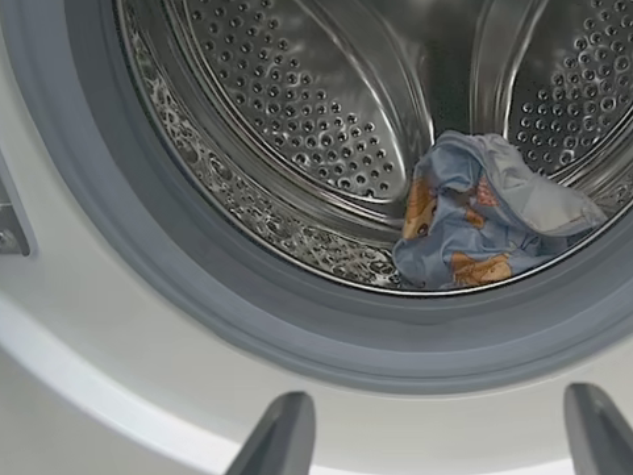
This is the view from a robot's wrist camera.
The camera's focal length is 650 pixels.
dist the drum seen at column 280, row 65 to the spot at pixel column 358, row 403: 37 centimeters
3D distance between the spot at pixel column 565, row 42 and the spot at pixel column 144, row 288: 42 centimeters
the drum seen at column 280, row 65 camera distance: 62 centimeters
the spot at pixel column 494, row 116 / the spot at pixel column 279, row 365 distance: 36 centimeters
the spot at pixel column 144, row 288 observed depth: 34 centimeters
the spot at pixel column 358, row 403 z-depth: 35 centimeters
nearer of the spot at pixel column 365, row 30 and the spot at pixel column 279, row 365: The spot at pixel column 279, row 365
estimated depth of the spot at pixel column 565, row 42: 56 centimeters
